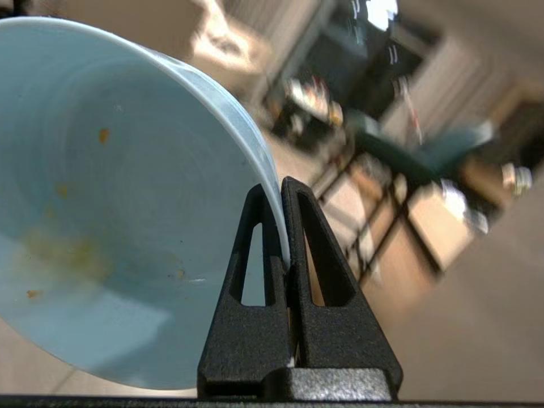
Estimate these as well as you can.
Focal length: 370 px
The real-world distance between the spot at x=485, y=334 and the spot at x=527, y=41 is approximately 39.7 cm.
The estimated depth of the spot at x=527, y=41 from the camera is 48.4 cm.
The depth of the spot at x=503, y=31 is 49.5 cm.
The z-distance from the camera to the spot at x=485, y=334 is 52.8 cm.
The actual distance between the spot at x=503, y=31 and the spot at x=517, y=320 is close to 38.2 cm.
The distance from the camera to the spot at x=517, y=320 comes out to 49.3 cm.
